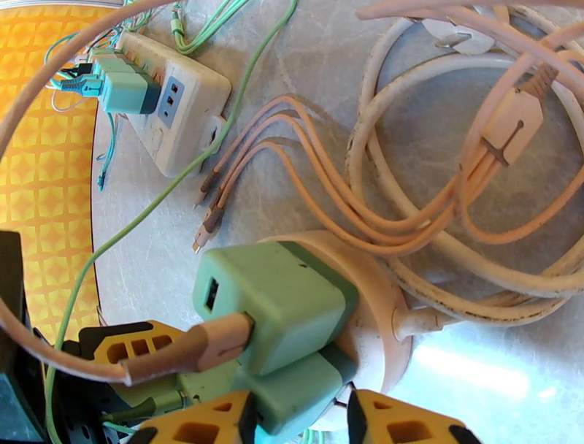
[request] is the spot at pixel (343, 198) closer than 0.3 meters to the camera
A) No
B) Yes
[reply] B) Yes
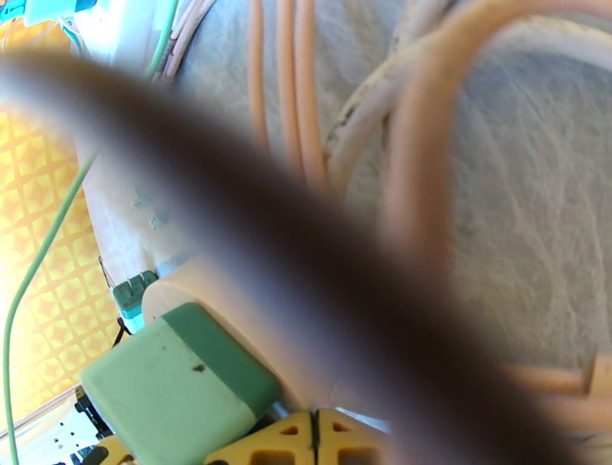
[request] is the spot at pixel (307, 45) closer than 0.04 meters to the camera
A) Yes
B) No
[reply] B) No
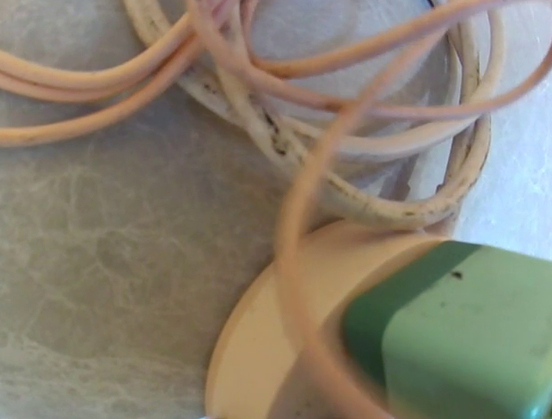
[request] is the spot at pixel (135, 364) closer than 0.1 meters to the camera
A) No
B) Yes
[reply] B) Yes
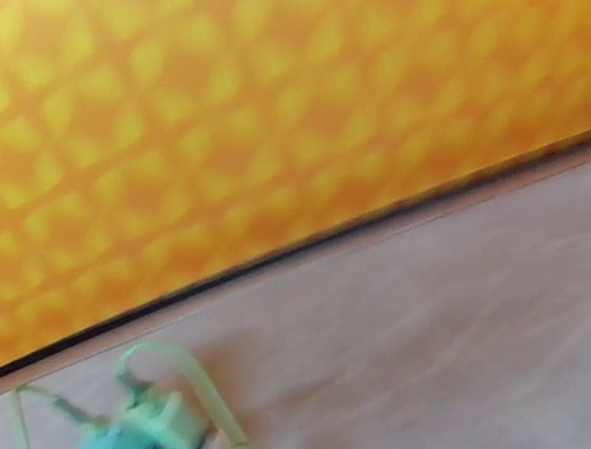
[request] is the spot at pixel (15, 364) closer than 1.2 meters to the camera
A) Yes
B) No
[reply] A) Yes
